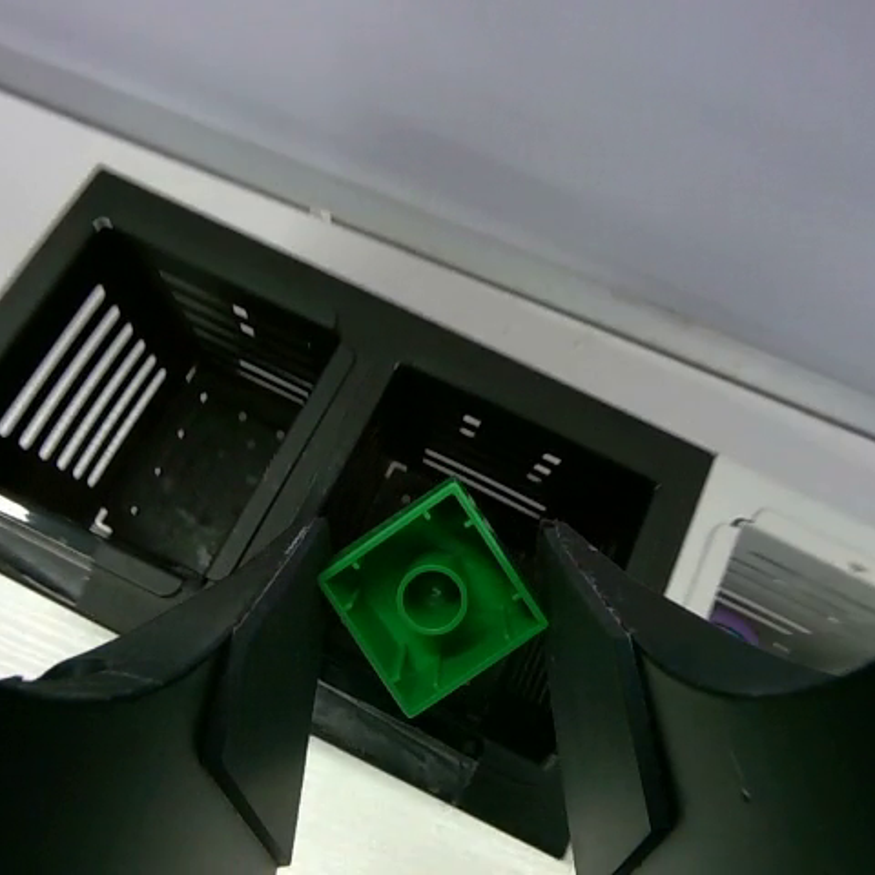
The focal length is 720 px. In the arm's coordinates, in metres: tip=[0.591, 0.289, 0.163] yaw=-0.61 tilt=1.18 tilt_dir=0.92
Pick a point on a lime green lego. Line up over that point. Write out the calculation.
Lime green lego: at (427, 591)
Where the gripper would land: (431, 535)
Offset right in the picture ≈ -0.001 m
Offset up in the picture ≈ -0.011 m
Picture right, in the arm's axes = (cos(yaw), sin(yaw)) = (cos(-0.61), sin(-0.61)) = (0.820, -0.573)
Picture up, in the arm's axes = (-sin(yaw), cos(yaw)) = (0.573, 0.820)
Move = offset right · picture right + offset up · picture up = -0.001 · (0.820, -0.573) + (-0.011) · (0.573, 0.820) = (-0.007, -0.008) m
New position = tip + move = (0.591, 0.289) + (-0.007, -0.008) = (0.584, 0.281) m
Length of the move = √((-0.007)² + (-0.008)²) = 0.011 m
Lined up before the move (within 0.02 m)? 0.011 < 0.02, so yes
